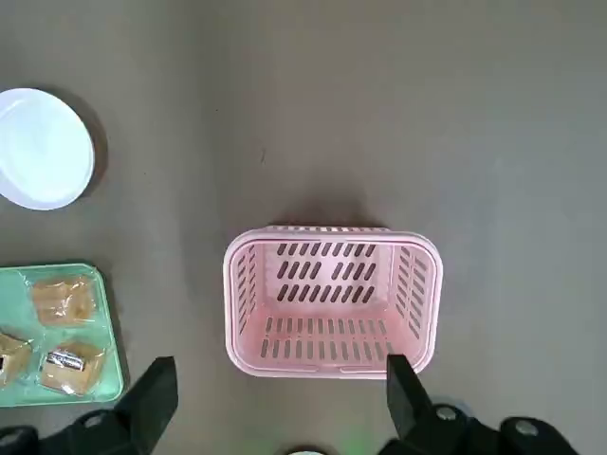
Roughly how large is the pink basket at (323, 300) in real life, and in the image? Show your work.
Real size ~ 27.5 cm
Edge pixels: (225, 300), (438, 304)
Size in pixels = sqrt((438 - 225)**2 + (304 - 300)**2) = 213 px
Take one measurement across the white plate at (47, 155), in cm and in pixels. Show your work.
Real size ~ 18.1 cm
Edge pixels: (46, 93), (46, 209)
Size in pixels = 209 - 93 = 116 px
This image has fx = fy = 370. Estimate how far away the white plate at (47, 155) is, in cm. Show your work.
Distance = focal length * real size / size in pixels = 370 * 18.1 / 116 = 57.7 cm
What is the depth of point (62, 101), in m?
0.549
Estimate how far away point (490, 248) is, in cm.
60.2
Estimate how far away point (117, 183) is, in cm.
59.2
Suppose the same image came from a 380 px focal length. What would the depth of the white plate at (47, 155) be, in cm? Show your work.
Distance = focal length * real size / size in pixels = 380 * 18.1 / 116 = 59.3 cm
